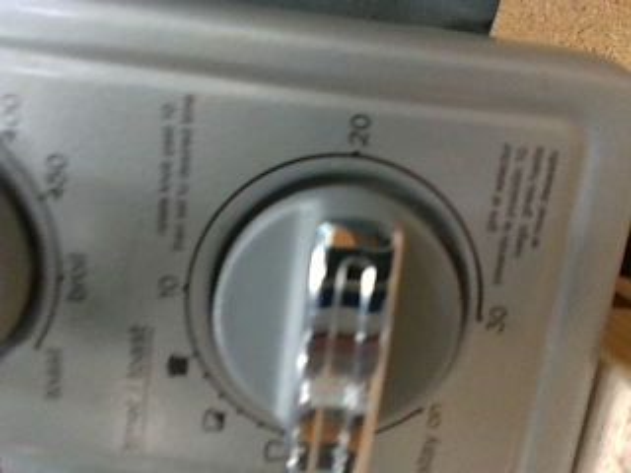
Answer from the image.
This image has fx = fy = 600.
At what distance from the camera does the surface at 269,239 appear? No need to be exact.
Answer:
about 8 cm
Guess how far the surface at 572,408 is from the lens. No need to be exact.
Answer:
about 10 cm
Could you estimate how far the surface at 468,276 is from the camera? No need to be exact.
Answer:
about 9 cm
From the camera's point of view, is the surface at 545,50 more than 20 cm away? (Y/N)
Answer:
N
